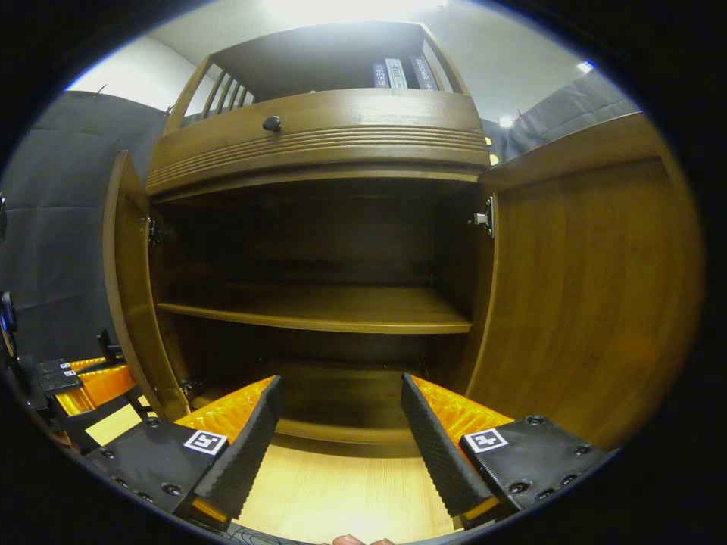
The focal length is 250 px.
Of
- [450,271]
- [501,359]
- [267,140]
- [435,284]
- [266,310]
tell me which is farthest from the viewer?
[435,284]

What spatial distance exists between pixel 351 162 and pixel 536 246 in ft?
0.77

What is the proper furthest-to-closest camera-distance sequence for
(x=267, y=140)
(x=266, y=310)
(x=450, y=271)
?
(x=450, y=271) → (x=266, y=310) → (x=267, y=140)

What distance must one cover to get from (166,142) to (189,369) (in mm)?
543

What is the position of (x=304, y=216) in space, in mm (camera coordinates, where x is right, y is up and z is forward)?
(-156, 173, 628)

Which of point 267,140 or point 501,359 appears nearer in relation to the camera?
point 501,359

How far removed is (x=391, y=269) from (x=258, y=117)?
49.7cm

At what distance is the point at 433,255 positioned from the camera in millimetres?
617

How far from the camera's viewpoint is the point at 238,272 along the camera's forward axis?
62.5 cm

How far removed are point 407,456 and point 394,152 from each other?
643 mm

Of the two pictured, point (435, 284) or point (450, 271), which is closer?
point (450, 271)

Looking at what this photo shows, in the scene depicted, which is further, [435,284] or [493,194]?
[435,284]

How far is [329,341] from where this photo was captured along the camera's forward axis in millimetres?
684

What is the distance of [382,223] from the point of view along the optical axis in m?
0.62

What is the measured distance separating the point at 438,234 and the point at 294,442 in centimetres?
64.9

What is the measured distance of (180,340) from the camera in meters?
0.39

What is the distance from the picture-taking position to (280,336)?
2.275 feet

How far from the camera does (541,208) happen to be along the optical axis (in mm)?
167

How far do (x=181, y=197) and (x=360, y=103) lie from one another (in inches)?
12.91

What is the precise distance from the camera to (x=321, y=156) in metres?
0.27

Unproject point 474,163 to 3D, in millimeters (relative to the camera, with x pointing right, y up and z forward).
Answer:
(145, 157, 261)

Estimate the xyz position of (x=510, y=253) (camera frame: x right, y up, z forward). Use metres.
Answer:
(0.156, 0.024, 0.225)

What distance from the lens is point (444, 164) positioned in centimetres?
27.1
